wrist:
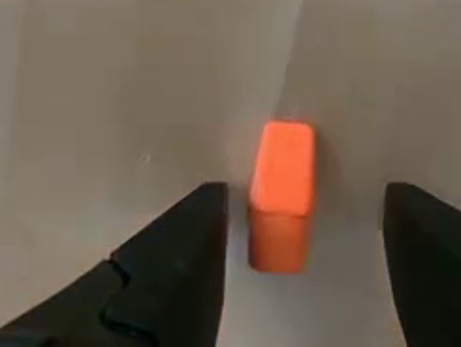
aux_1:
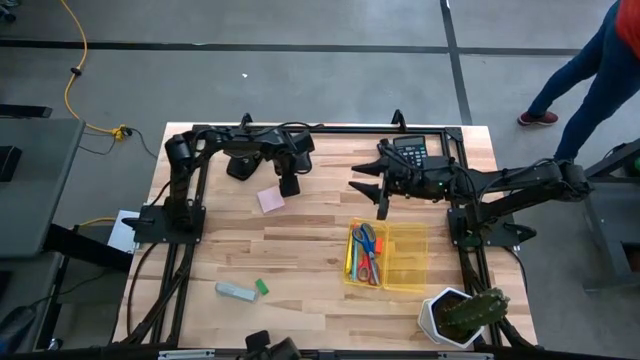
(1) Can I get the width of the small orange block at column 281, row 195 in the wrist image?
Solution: 1.1 centimetres
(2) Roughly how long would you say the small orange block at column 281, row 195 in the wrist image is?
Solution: 2.5 centimetres
